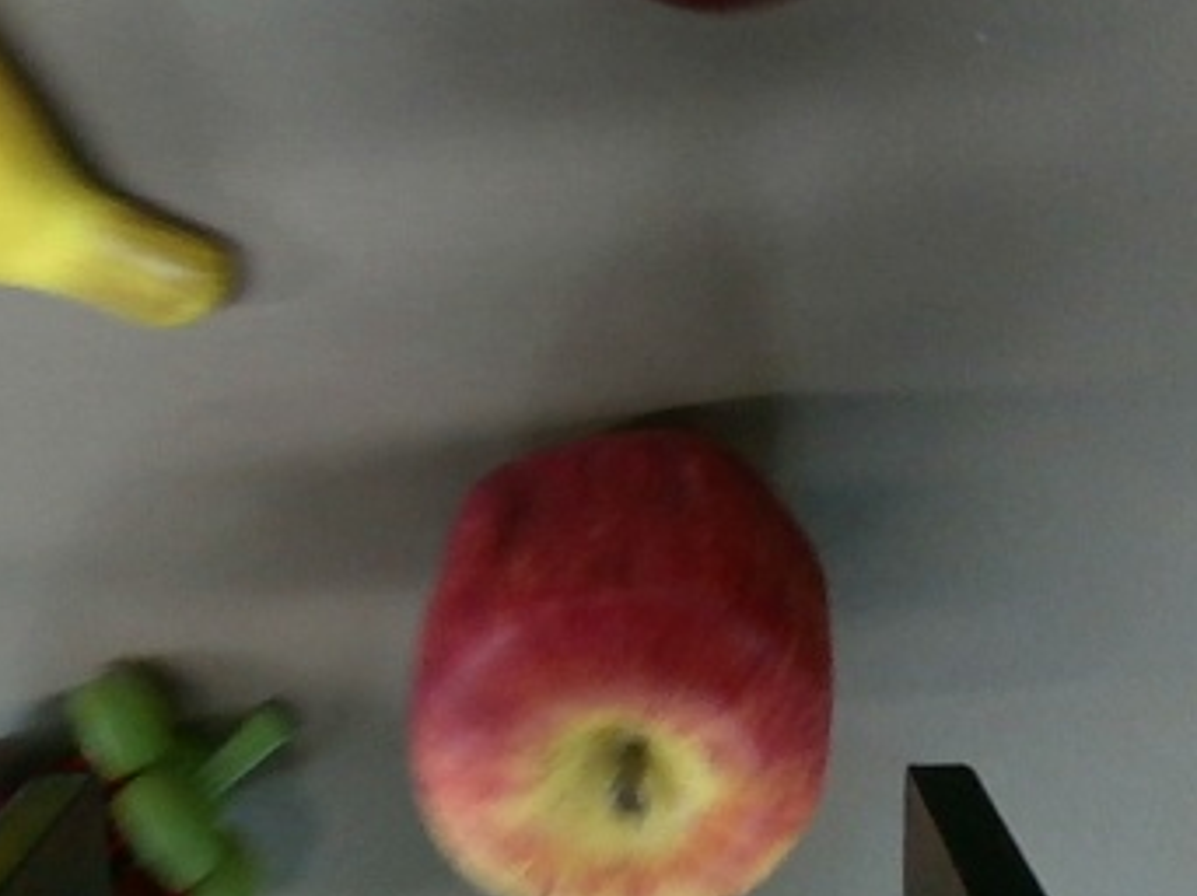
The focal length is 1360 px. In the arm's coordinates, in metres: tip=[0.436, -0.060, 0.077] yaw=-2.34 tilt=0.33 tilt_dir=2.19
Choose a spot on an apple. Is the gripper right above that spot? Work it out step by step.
Apple: at (624, 649)
Where the gripper would land: (538, 637)
Offset right in the picture ≈ 0.012 m
Offset up in the picture ≈ -0.001 m
Picture right, in the arm's axes = (cos(yaw), sin(yaw)) = (cos(-2.34), sin(-2.34)) = (-0.696, -0.718)
Picture up, in the arm's axes = (-sin(yaw), cos(yaw)) = (0.718, -0.696)
Move = offset right × picture right + offset up × picture up = 0.012 × (-0.696, -0.718) + (-0.001) × (0.718, -0.696) = (-0.009, -0.008) m
New position = tip + move = (0.436, -0.060) + (-0.009, -0.008) = (0.427, -0.068) m
Length of the move = √((-0.009)² + (-0.008)²) = 0.012 m
Lined up (within 0.02 m)? 0.012 < 0.02, so yes
